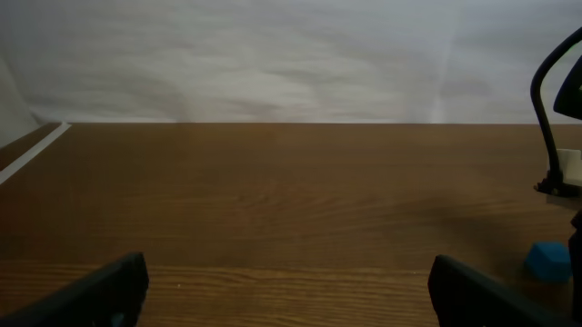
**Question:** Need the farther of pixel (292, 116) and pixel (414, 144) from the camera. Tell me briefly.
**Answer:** Pixel (292, 116) lies farther out.

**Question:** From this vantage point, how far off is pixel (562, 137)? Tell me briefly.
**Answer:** That's 55.0 centimetres.

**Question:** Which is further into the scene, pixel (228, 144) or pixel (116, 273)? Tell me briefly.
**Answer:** That would be pixel (228, 144).

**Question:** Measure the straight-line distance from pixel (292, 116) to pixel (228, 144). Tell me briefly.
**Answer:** That's roughly 15.7 centimetres.

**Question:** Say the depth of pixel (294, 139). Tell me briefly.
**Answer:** Depth: 57.1 centimetres.

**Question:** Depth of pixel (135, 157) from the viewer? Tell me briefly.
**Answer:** 52.2 centimetres or so.

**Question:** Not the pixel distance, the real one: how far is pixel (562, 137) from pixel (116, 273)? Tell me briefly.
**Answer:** Close to 74.2 centimetres.

